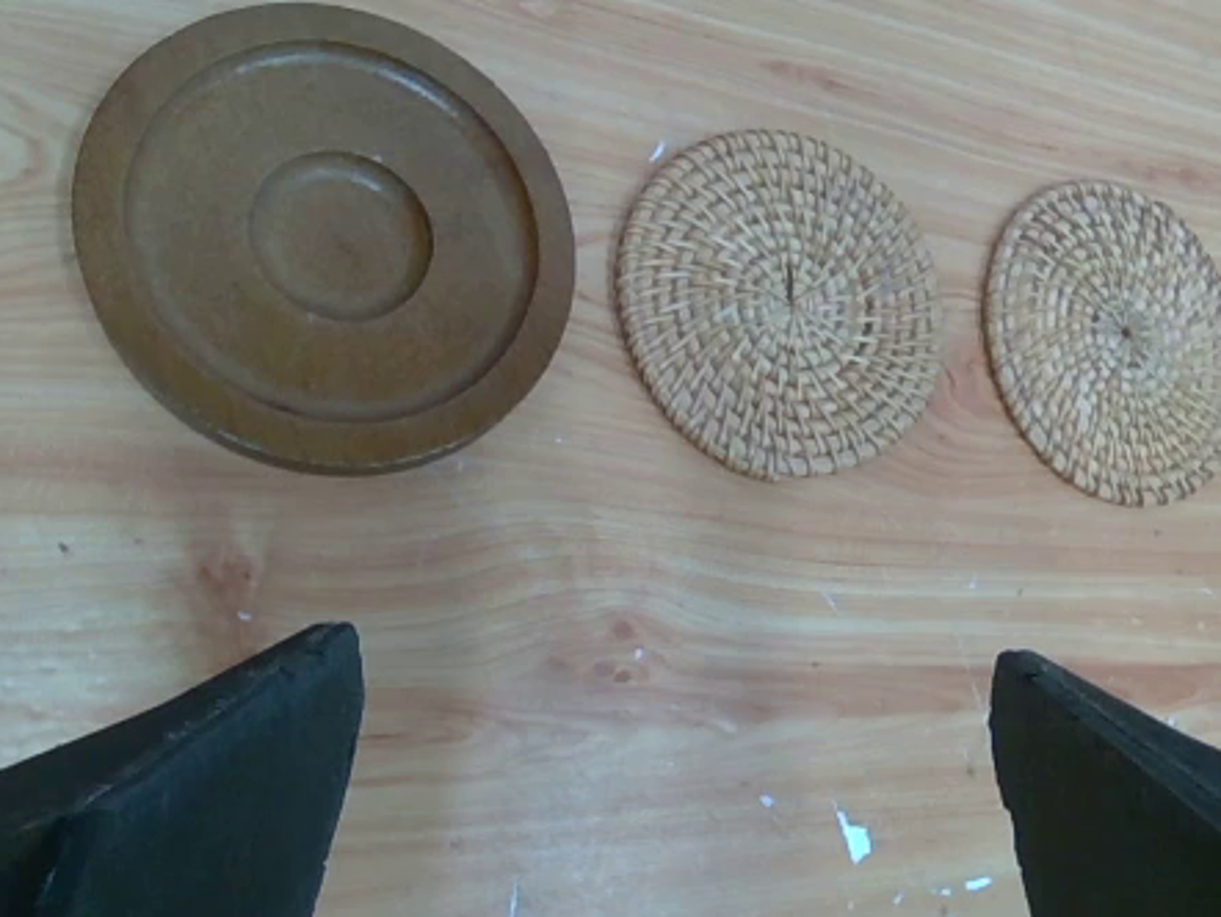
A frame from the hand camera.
**Should the camera pan right to bring the dark brown coaster at [324, 233] to the centre of the shot?**
no

**In the picture, is moving to the dark brown coaster at [324, 233] from the centre a move away from or towards the right edge?**
away from

